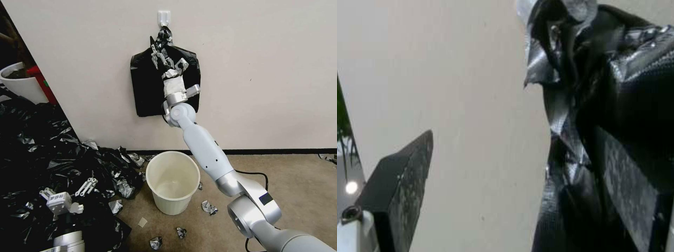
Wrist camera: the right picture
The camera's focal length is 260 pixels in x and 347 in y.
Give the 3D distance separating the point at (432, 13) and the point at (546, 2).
20.4 cm

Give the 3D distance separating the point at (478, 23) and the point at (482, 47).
1.7 cm

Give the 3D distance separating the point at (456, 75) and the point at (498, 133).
7.8 cm

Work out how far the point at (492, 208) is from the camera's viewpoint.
25.7 cm

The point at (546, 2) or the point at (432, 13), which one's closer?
the point at (546, 2)

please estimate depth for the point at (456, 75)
27.7 cm

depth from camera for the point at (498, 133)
23.5 cm

